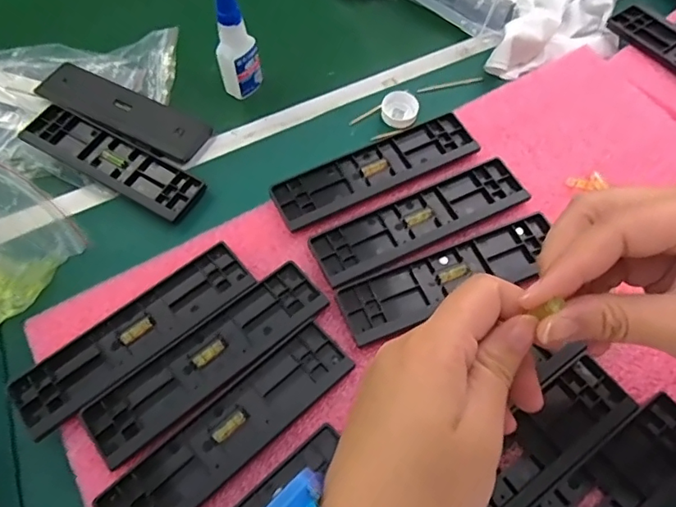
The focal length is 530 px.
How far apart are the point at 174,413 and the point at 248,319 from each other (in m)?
0.072

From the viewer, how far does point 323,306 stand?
346 millimetres

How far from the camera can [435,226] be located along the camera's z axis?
37.6 cm

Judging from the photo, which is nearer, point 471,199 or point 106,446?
point 106,446

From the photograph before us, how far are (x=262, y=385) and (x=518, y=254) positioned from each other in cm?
19.3

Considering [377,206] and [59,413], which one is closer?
[59,413]

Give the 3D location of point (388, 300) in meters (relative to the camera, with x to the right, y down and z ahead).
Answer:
(0.033, 0.031, 0.349)

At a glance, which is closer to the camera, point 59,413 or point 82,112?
point 59,413

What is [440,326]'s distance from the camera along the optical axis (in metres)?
0.217

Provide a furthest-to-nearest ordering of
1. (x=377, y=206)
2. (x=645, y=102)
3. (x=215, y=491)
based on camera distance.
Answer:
(x=645, y=102) > (x=377, y=206) > (x=215, y=491)

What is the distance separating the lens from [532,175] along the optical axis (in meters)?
0.399

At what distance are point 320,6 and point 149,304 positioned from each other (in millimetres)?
378

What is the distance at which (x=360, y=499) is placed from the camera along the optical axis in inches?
7.50

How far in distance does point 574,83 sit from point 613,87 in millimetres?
32

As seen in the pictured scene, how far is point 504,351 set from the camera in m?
0.225

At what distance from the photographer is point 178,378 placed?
32.6 cm

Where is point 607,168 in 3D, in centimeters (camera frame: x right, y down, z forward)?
(20.6, -6.5, 40.3)

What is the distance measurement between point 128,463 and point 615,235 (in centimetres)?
27.7

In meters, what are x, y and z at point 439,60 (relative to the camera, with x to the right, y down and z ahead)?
(0.095, -0.181, 0.495)

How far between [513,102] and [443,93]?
6.1 centimetres

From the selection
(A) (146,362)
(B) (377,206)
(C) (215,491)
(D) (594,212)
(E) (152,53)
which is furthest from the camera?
(E) (152,53)

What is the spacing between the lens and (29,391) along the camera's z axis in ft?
1.055

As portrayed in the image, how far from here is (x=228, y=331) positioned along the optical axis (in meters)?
0.339
